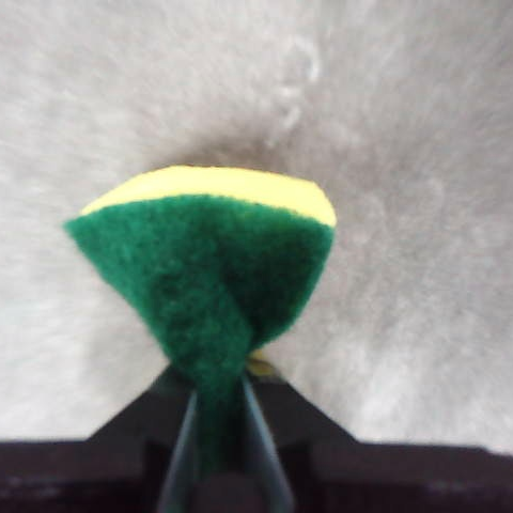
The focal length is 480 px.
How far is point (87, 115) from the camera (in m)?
0.137
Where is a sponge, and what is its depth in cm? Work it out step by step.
Location: (216, 251)
Opposite edges: (155, 336), (332, 235)
Apparent size = sqrt((332 - 155)^2 + (336 - 235)^2) = 204 px
Physical size: about 4.6 cm
Depth = focal length * physical size / apparent size = 480 * 4.6 / 204 = 10.8 cm
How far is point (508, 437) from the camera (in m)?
0.142
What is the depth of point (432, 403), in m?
0.142
